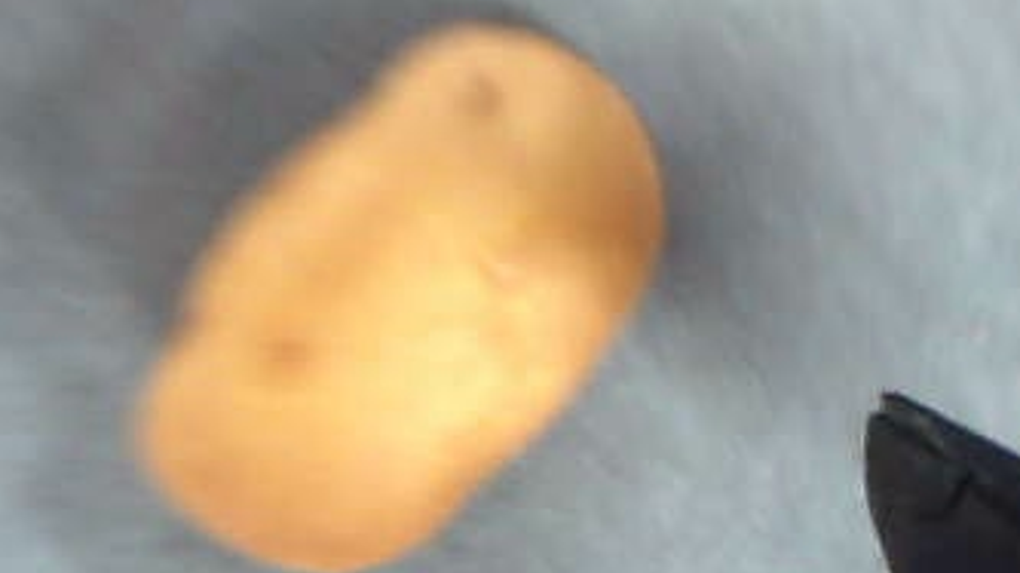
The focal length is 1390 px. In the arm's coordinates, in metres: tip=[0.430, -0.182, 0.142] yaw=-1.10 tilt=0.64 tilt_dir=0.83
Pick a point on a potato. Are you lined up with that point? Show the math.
Potato: at (402, 304)
Where the gripper would land if lowered straight down: (582, 469)
Error right in the picture: about -0.019 m
Error up in the picture: about 0.023 m
Picture right, in the arm's axes = (cos(yaw), sin(yaw)) = (cos(-1.10), sin(-1.10)) = (0.454, -0.891)
Picture up, in the arm's axes = (-sin(yaw), cos(yaw)) = (0.891, 0.454)
Move = error right * picture right + error up * picture up = -0.019 * (0.454, -0.891) + 0.023 * (0.891, 0.454) = (0.012, 0.027) m
Target = tip + move = (0.430, -0.182) + (0.012, 0.027) = (0.442, -0.155) m
Length of the move = sqrt(0.012^2 + 0.027^2) = 0.030 m
Lined up (within 0.02 m)? 0.030 >= 0.02, so no
